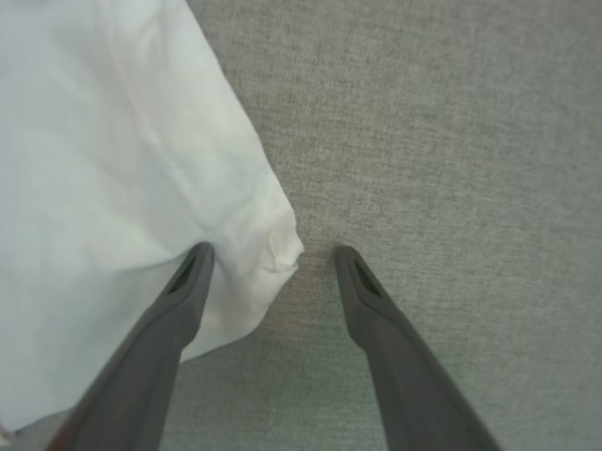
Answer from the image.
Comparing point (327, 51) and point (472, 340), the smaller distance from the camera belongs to point (327, 51).
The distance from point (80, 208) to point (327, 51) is 8.5 cm.
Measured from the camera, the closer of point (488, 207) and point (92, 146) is point (92, 146).
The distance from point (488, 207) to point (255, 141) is 8.0 cm.
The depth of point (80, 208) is 8.2 cm.
